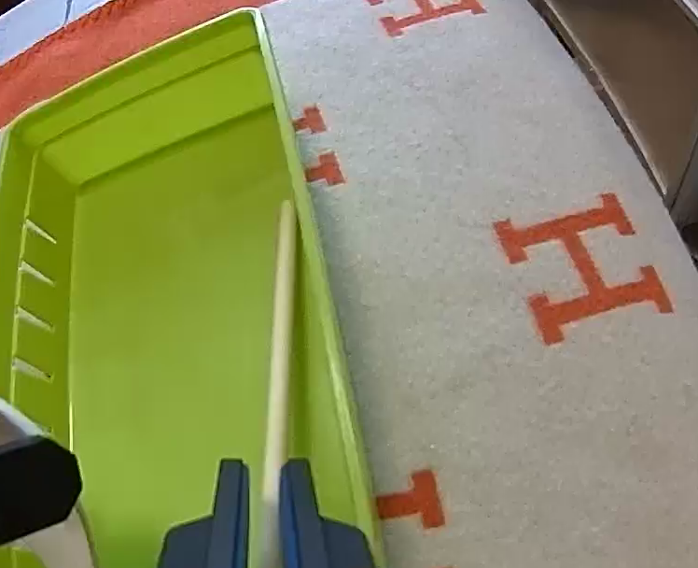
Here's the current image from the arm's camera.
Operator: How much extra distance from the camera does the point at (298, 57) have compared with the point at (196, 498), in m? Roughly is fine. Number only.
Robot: 0.08
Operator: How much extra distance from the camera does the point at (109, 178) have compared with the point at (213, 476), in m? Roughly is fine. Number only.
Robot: 0.07
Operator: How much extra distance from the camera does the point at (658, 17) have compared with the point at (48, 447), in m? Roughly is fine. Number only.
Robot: 0.51
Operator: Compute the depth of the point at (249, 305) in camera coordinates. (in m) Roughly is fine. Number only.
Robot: 0.19
